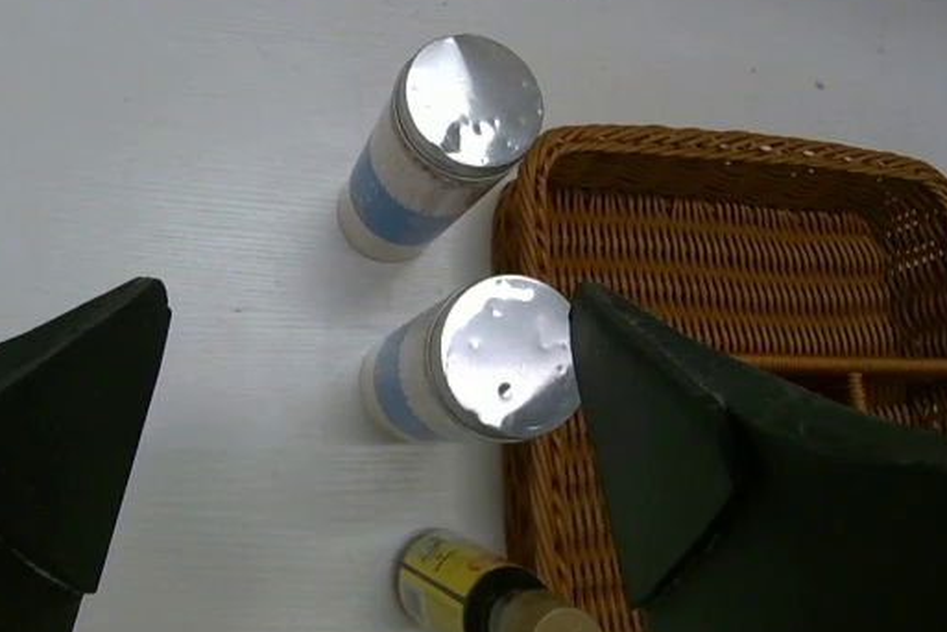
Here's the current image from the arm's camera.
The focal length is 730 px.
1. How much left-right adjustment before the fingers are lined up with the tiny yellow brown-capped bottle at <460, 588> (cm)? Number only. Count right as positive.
+3.3
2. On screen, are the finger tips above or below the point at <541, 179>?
below
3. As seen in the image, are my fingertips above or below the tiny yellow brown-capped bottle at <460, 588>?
above
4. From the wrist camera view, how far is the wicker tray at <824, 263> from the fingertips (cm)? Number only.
42.9
